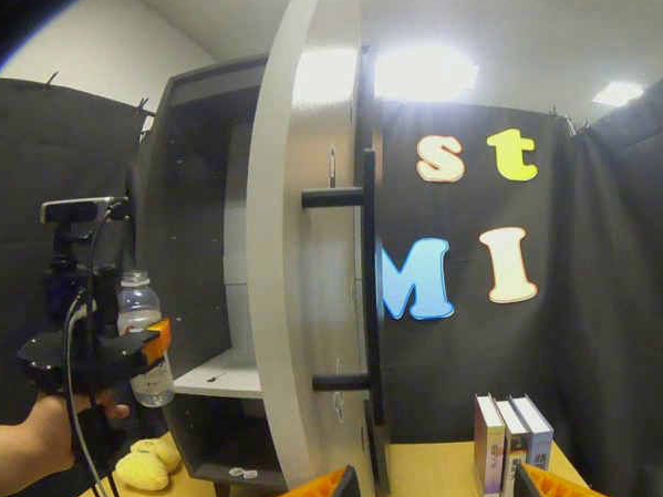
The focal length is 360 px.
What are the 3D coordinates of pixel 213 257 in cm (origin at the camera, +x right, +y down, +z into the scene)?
(-26.0, 1.2, 74.3)

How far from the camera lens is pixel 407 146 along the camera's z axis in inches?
49.37

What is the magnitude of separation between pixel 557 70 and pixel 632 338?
4.826 ft

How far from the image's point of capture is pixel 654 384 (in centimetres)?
53.4

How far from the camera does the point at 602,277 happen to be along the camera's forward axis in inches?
32.39

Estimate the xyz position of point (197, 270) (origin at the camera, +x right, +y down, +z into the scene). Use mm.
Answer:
(-275, 38, 683)

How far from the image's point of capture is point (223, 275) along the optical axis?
0.777 metres

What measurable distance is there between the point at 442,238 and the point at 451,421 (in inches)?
26.44

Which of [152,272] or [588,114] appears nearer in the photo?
[152,272]

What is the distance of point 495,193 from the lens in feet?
3.702

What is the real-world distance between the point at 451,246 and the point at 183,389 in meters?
0.915

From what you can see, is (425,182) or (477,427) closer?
(477,427)

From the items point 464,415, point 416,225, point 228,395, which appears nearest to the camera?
point 228,395

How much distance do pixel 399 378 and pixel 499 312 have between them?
39.6 centimetres

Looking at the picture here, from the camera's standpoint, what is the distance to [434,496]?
497mm

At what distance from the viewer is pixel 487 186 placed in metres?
1.142

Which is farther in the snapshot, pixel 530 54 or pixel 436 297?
pixel 530 54

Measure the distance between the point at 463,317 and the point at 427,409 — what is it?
0.346 meters

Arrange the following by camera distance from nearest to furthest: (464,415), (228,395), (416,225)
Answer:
(228,395) → (464,415) → (416,225)

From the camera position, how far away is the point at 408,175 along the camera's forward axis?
3.996 feet

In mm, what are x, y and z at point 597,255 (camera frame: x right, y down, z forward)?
(805, -11, 866)

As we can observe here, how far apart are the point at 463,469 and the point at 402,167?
1091 millimetres

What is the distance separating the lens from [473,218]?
3.667ft
